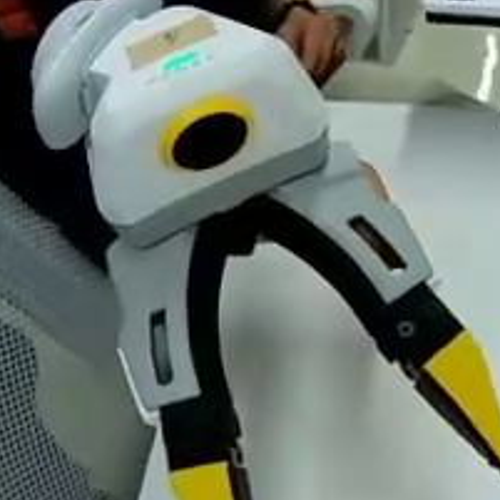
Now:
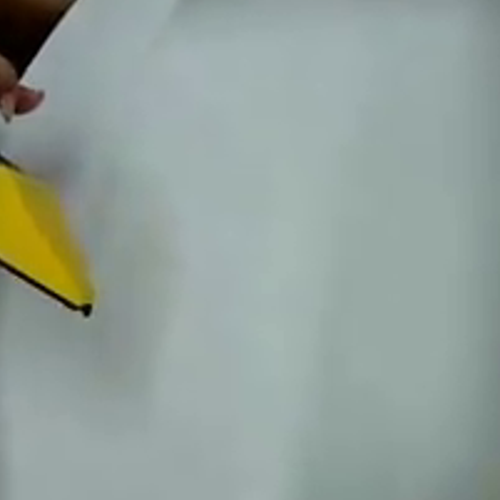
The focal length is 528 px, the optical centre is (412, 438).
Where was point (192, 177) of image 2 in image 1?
[464, 304]
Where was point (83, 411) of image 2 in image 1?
[405, 441]
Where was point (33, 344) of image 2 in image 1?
[350, 392]
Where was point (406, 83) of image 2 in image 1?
out of view
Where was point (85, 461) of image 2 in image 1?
[410, 473]
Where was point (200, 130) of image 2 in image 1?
[460, 271]
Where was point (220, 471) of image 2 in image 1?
out of view
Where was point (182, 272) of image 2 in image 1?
hidden
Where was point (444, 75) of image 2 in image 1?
out of view
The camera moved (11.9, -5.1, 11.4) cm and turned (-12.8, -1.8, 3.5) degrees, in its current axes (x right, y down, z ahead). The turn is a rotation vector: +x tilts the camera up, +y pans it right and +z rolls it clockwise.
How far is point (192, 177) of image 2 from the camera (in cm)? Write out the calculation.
In image 1: (464, 304)
Lens distortion: too large to triangulate
Depth ~ 17.4 cm
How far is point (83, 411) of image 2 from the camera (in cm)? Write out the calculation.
In image 1: (405, 441)
Lens distortion: too large to triangulate
Depth ~ 15.9 cm
